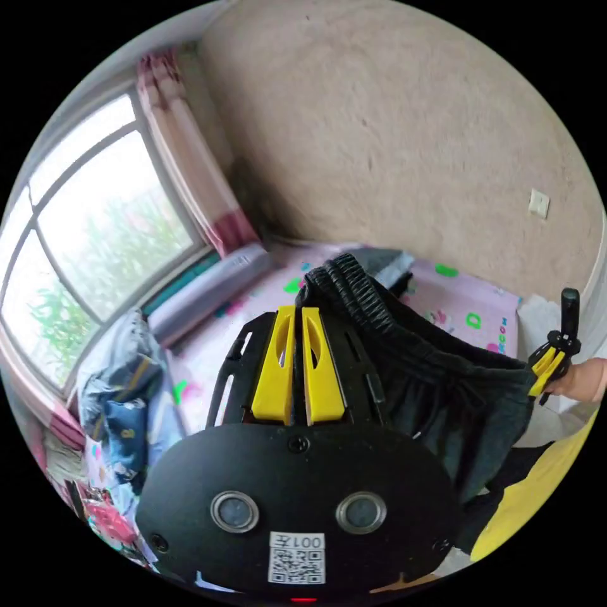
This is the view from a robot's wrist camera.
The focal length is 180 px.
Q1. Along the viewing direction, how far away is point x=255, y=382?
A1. 7.1 centimeters

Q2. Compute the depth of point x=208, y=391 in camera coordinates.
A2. 60.7 centimeters

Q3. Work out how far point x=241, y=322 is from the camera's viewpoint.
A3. 84.6 centimeters

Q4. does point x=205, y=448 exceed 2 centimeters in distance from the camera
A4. Yes

